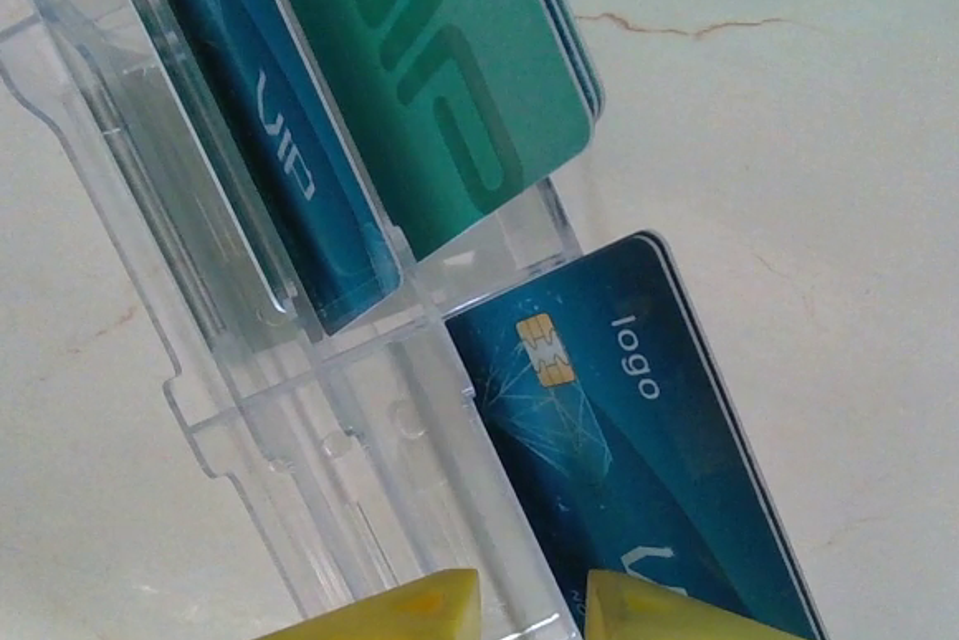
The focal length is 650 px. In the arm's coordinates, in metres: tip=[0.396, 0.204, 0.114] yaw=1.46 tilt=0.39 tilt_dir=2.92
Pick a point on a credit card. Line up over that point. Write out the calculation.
Credit card: at (607, 412)
Spot straight below the gripper: (528, 541)
Error right in the picture ≈ 0.010 m
Error up in the picture ≈ 0.026 m
Picture right, in the arm's axes = (cos(yaw), sin(yaw)) = (cos(1.46), sin(1.46)) = (0.111, 0.994)
Picture up, in the arm's axes = (-sin(yaw), cos(yaw)) = (-0.994, 0.111)
Move = error right * picture right + error up * picture up = 0.010 * (0.111, 0.994) + 0.026 * (-0.994, 0.111) = (-0.025, 0.013) m
Target = tip + move = (0.396, 0.204) + (-0.025, 0.013) = (0.371, 0.217) m
Distance to move = sqrt((-0.025)^2 + 0.013^2) = 0.028 m
Already lined up (within 0.02 m)? 0.028 >= 0.02, so no
